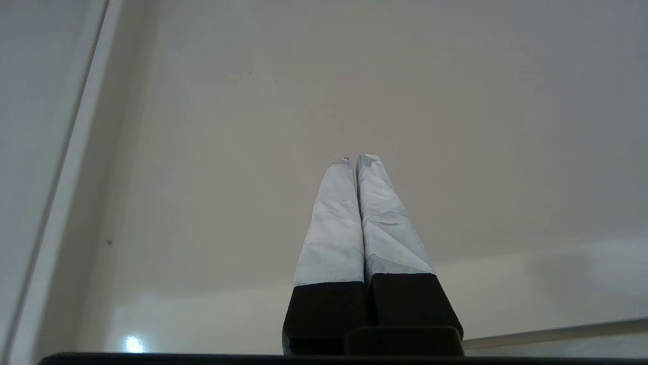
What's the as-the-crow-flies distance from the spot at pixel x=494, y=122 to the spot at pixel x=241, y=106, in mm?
roughly 192mm
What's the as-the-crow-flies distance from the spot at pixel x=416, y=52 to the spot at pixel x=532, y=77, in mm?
roughly 88mm
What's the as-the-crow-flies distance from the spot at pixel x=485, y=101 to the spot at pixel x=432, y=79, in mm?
roughly 43mm
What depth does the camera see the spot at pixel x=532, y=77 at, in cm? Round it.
roughly 24cm
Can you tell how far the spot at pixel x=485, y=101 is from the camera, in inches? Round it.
roughly 9in
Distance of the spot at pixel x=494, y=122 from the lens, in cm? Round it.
roughly 23cm
